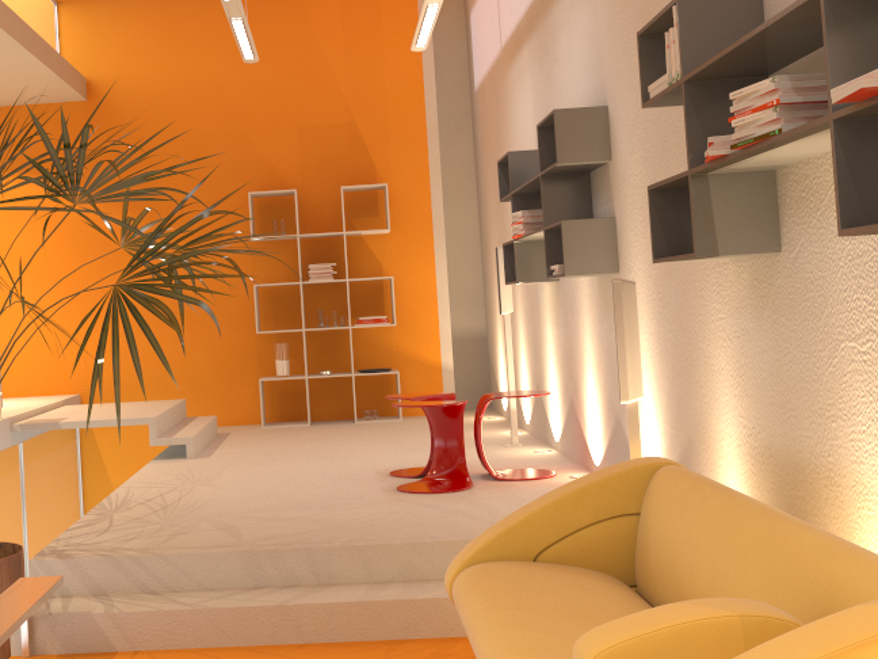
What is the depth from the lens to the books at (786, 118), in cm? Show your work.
Opposite edges: (730, 124), (827, 110)
True size across the view ≈ 24.5 cm
Size in pixels = √((827 - 730)² + (124 - 110)²) = 98 px
Focal length ≈ 1200 px
Distance = focal length × true size / size in pixels = 1200 × 24.5 / 98 = 300.0 cm
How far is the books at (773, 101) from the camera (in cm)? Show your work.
Opposite edges: (731, 106), (828, 94)
True size across the view ≈ 24.5 cm
Size in pixels = √((828 - 731)² + (106 - 94)²) = 98 px
Distance = focal length × true size / size in pixels = 1200 × 24.5 / 98 = 300.0 cm
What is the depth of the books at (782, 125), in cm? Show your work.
Opposite edges: (733, 124), (824, 114)
True size across the view ≈ 23.0 cm
Size in pixels = √((824 - 733)² + (124 - 114)²) = 92 px
Distance = focal length × true size / size in pixels = 1200 × 23.0 / 92 = 300.0 cm
